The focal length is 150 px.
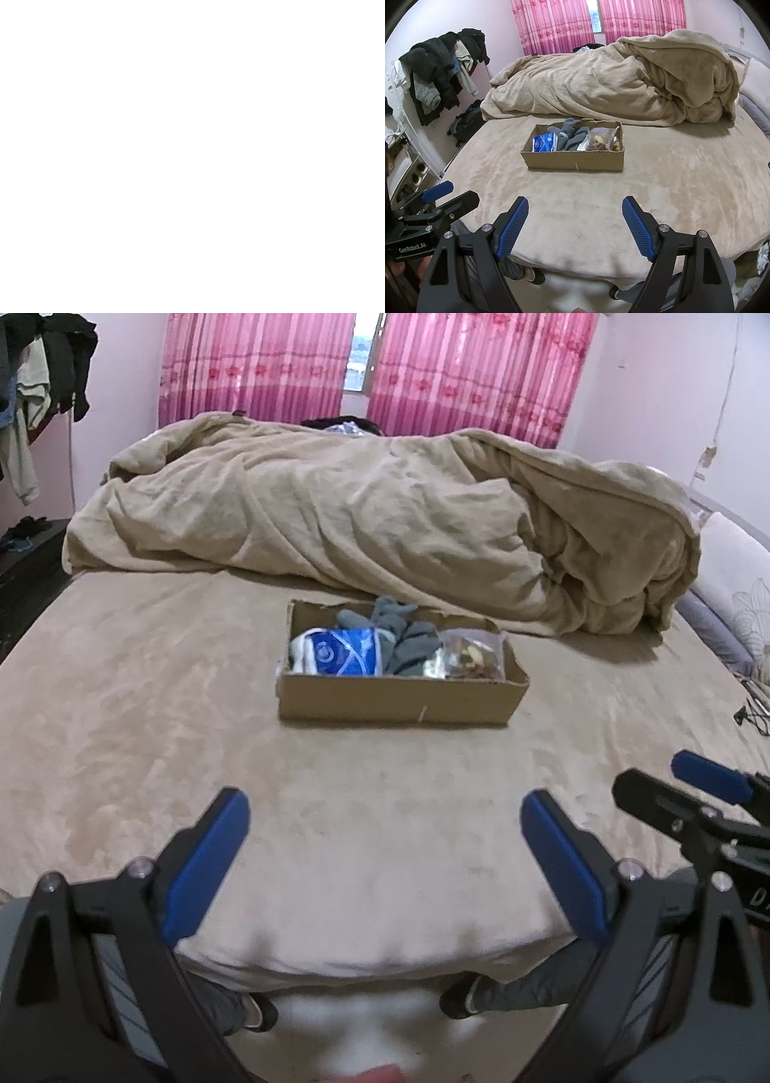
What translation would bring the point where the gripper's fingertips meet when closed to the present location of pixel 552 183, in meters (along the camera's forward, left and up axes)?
(0.226, 0.057, -0.026)

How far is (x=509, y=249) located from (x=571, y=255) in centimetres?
22.0

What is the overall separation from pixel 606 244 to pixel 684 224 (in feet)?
0.568

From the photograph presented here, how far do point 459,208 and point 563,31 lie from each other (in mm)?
2907

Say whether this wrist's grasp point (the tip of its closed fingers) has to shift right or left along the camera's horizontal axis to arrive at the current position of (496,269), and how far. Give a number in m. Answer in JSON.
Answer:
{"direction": "left", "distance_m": 0.037}

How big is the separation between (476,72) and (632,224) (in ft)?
6.855

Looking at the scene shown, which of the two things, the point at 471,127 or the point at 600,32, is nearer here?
the point at 471,127

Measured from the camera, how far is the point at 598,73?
453mm

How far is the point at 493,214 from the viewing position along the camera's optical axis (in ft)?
1.029

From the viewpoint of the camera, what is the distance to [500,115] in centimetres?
67.7

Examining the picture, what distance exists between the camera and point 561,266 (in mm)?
237

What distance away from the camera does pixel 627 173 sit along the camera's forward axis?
1.117 feet

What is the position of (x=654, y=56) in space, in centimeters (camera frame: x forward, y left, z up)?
(33.6, -25.1, 31.9)

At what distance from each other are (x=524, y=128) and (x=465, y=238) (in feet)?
1.796

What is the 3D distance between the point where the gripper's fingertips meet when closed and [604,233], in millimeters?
179

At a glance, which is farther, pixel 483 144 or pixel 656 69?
pixel 483 144

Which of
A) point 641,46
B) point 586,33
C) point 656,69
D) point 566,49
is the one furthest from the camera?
point 566,49

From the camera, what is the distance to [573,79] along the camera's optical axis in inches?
19.42

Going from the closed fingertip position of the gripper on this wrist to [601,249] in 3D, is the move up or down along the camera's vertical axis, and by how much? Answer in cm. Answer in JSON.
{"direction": "down", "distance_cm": 13.7}

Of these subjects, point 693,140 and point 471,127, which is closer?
point 693,140

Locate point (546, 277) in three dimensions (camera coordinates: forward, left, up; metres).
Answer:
(0.556, 0.149, -0.603)

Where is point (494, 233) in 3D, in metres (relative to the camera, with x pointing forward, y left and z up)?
(0.069, 0.047, -0.044)

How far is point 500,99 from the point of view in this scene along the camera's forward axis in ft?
2.047

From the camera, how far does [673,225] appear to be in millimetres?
232

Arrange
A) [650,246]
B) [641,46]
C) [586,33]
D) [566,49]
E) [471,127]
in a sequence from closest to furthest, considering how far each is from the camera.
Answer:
1. [650,246]
2. [641,46]
3. [471,127]
4. [586,33]
5. [566,49]

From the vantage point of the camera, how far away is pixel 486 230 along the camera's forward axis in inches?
2.72

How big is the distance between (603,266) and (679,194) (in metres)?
0.229
